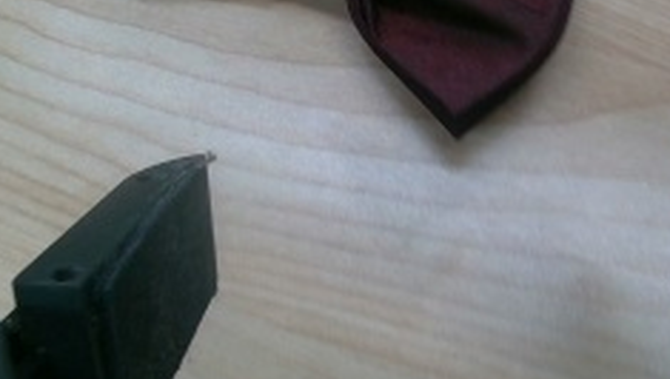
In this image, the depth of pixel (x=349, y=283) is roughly 13.7 cm.
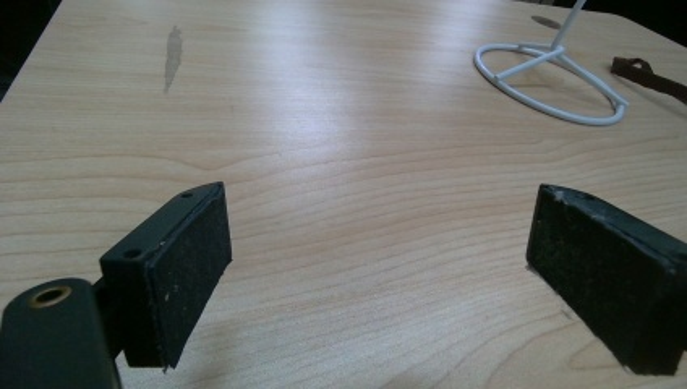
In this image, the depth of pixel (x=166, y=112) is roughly 18.8 cm.
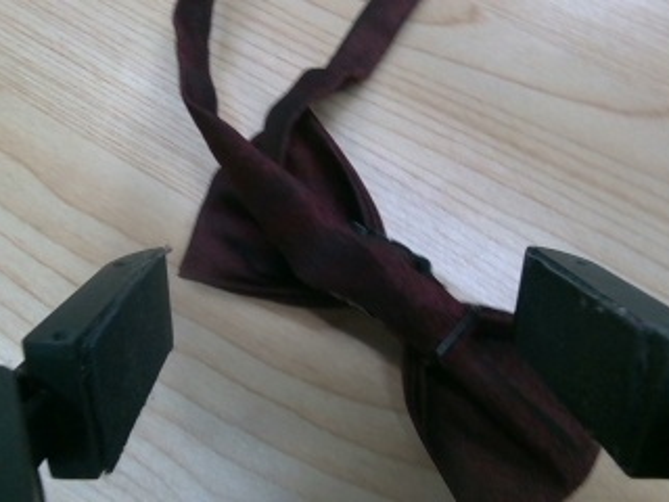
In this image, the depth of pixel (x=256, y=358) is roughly 12.7 cm.
